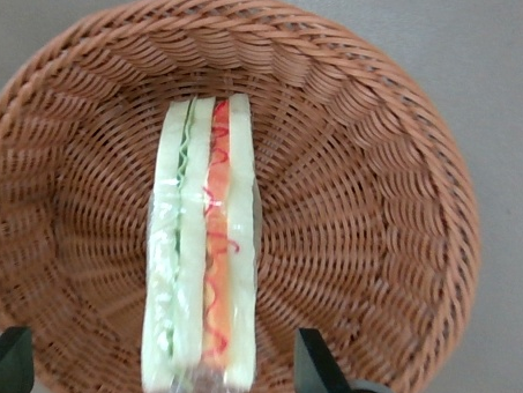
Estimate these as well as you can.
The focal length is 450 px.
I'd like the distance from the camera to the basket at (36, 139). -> Roughly 26.7 cm.
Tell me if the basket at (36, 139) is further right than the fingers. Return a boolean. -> False
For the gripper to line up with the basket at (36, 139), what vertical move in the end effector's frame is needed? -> 6.5 cm up in the tool frame.
